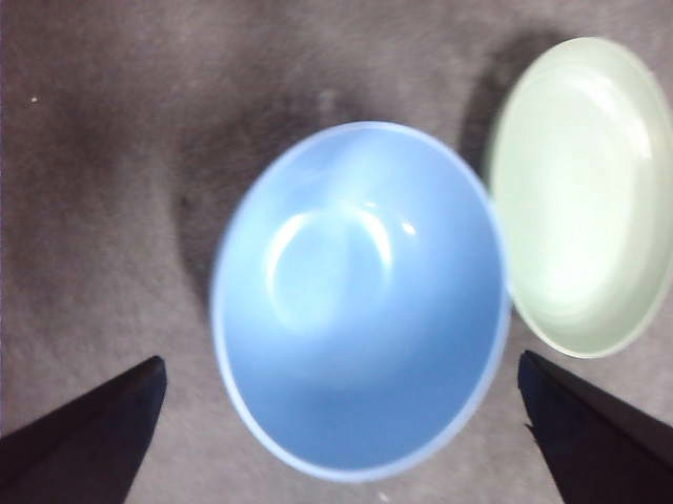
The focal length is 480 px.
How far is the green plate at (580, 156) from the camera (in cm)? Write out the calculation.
Physical size ≈ 19.2 cm
Edges: (579, 39), (579, 356)
Apparent size = 356 - 39 = 317 px
Distance = focal length * physical size / apparent size = 480 * 19.2 / 317 = 29.1 cm
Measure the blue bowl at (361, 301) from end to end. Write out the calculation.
Physical size ≈ 13.5 cm
Edges: (336, 127), (382, 476)
Apparent size = sqrt((382 - 336)^2 + (476 - 127)^2) = 352 px
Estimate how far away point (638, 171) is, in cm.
35.1
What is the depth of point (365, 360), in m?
0.232
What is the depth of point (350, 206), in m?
0.226
